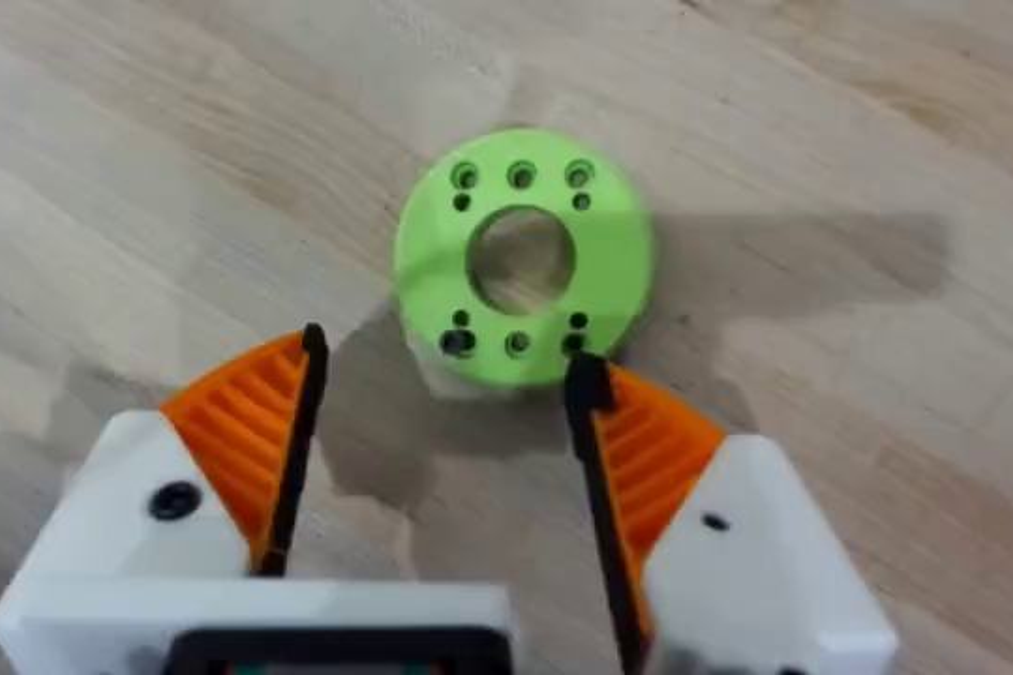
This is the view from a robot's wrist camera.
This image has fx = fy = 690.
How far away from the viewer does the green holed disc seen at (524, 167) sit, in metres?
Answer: 0.234 metres
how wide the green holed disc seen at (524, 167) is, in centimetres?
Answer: 8.7 centimetres
